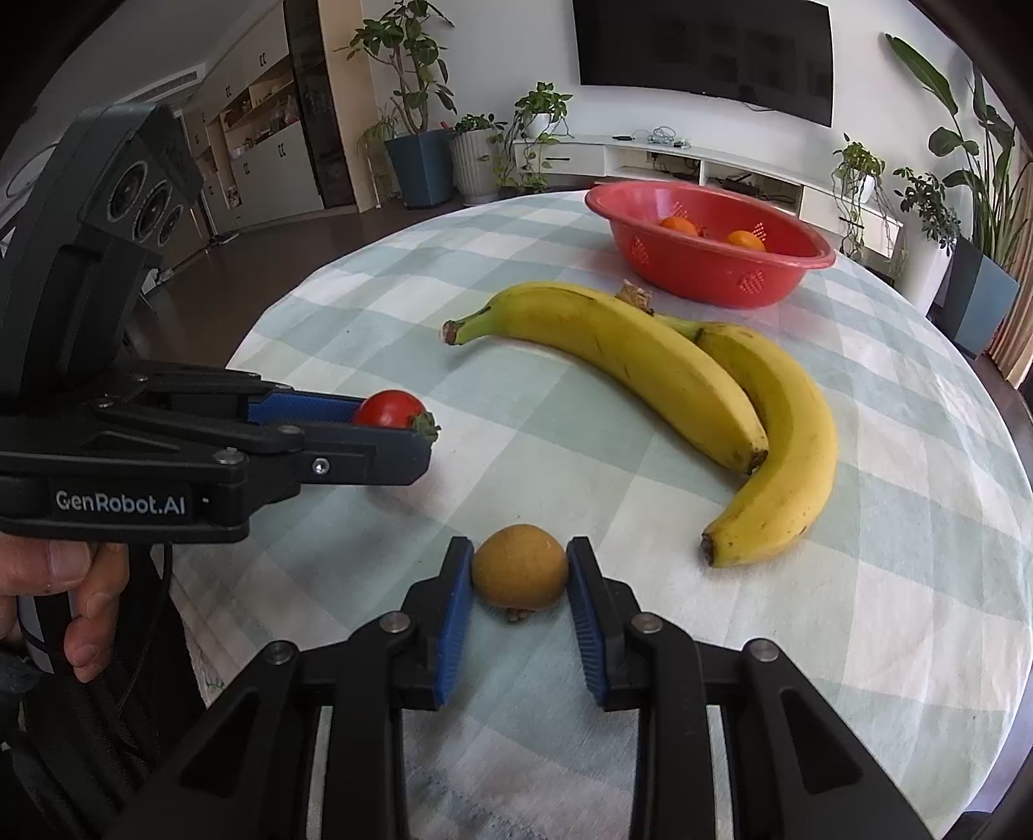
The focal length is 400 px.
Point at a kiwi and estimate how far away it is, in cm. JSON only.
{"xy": [518, 567], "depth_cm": 10.2}
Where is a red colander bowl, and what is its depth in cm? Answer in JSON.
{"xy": [708, 269], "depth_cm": 19.9}
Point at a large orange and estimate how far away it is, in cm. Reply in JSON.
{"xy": [686, 225], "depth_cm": 25.6}
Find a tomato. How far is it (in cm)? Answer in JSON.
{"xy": [388, 409], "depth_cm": 13.2}
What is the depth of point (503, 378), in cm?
19.6
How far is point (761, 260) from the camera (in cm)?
16.8
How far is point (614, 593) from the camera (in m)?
0.088
